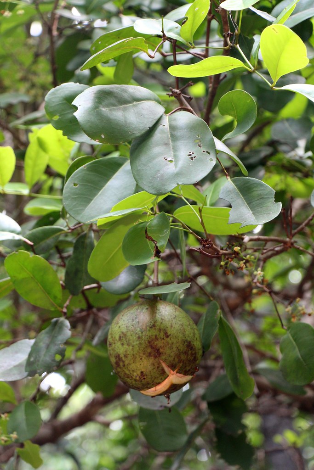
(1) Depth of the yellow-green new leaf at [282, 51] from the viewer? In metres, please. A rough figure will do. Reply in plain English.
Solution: Close to 0.71 metres.
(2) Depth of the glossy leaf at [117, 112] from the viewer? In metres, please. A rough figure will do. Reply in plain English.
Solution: Close to 0.71 metres.
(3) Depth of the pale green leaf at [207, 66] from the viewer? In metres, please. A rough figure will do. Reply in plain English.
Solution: Close to 0.71 metres.
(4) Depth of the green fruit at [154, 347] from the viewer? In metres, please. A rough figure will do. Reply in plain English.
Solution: Close to 0.72 metres.
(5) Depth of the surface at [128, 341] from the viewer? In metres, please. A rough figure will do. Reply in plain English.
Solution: Close to 0.73 metres.
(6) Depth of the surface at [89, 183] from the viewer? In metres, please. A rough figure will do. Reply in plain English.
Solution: Close to 0.78 metres.
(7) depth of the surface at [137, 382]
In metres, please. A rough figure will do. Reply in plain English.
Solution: 0.73 metres from the camera.
